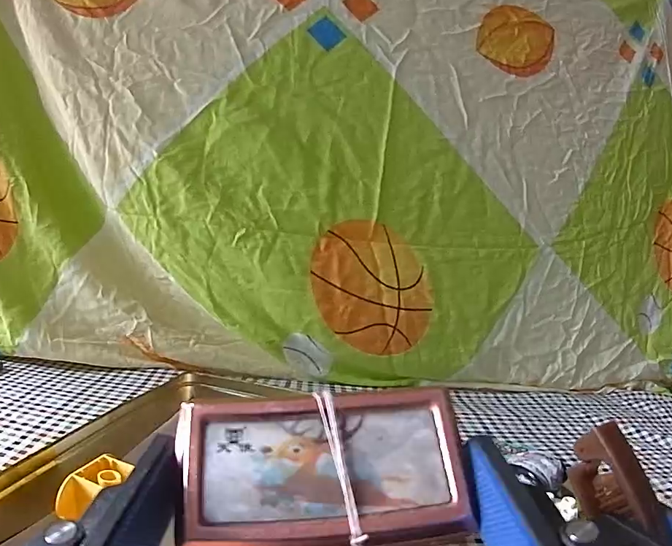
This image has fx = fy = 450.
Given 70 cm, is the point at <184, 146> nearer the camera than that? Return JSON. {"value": true}
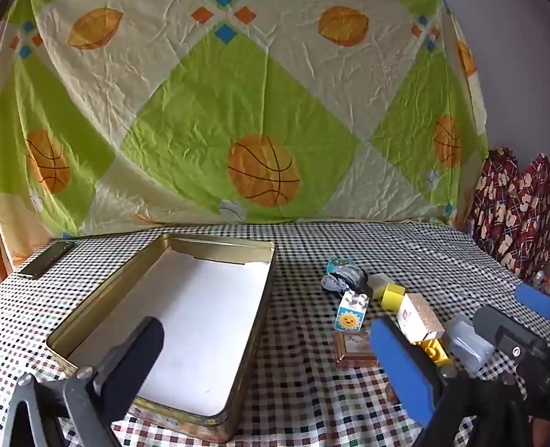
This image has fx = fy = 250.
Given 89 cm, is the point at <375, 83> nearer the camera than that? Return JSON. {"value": true}
